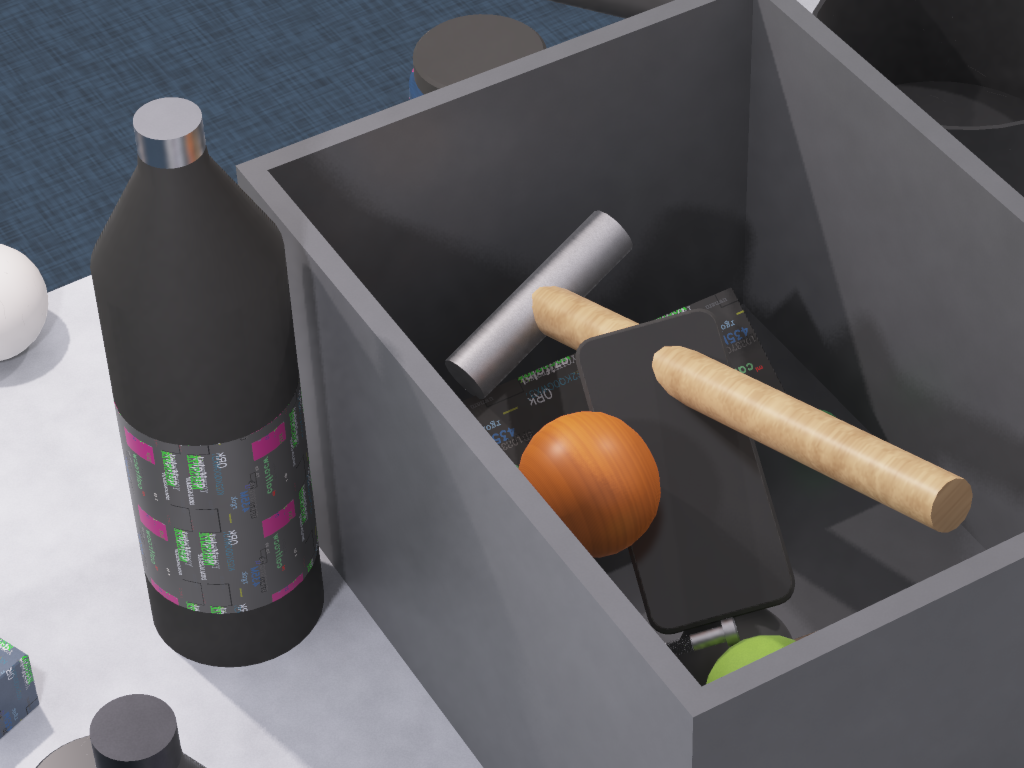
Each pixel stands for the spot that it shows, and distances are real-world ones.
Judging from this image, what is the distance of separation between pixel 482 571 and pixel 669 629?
105 mm

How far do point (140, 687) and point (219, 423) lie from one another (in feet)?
0.581

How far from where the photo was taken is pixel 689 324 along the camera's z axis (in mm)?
1318

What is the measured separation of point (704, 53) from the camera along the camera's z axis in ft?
4.709

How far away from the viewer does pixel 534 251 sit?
4.784 feet

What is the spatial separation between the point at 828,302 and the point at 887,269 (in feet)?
0.245

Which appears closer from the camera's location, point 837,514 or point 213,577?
point 213,577

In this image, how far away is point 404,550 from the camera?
52.07 inches

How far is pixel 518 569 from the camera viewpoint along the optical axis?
119.0cm

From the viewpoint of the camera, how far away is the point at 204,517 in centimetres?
131.8

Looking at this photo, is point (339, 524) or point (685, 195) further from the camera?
point (685, 195)

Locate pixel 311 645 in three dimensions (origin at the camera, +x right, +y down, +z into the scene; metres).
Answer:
(-0.101, 0.131, 1.401)

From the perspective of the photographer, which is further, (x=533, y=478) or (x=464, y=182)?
(x=464, y=182)

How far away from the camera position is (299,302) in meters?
1.323

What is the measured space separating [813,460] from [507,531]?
0.147m

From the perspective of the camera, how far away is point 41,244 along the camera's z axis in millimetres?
2642

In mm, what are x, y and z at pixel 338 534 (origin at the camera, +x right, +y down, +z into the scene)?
(-88, 76, 1411)
